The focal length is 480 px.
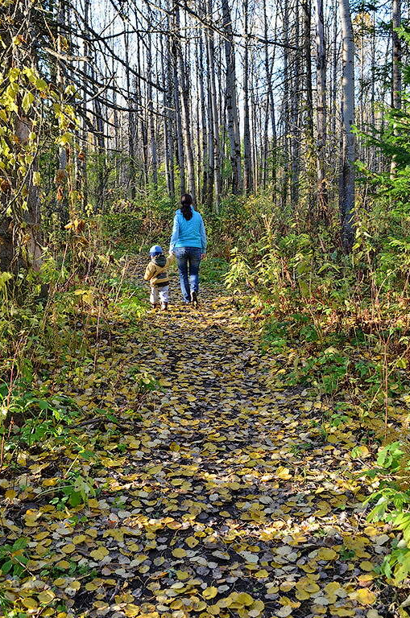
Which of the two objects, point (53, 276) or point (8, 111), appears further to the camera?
point (53, 276)

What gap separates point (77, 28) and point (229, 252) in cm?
862

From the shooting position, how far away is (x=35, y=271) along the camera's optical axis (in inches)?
179

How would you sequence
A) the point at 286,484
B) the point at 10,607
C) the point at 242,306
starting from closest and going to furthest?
the point at 10,607 → the point at 286,484 → the point at 242,306

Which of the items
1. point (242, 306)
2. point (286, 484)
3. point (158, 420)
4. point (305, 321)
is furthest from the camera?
point (242, 306)

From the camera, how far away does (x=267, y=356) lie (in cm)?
610

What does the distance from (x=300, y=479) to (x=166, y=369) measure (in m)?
2.47

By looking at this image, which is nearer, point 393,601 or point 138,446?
point 393,601

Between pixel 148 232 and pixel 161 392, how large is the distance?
892 centimetres

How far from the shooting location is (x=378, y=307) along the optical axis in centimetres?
520

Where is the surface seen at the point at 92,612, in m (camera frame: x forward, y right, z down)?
(2.64, -0.60, 1.59)

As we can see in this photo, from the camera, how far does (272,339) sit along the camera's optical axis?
6.25 metres

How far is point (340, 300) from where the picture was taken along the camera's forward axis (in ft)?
19.7

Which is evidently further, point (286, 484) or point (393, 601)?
point (286, 484)

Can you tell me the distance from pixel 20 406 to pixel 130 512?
1113 millimetres

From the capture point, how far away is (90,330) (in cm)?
593

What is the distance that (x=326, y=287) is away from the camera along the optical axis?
630cm

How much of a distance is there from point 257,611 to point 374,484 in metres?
1.32

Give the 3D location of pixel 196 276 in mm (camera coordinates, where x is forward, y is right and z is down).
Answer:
(8159, -154, -570)

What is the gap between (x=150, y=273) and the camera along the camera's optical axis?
7.90m

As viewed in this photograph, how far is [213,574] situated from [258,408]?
7.08 ft

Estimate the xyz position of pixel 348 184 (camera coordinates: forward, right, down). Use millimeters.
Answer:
(7694, 2336, -2037)

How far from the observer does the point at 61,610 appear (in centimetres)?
262
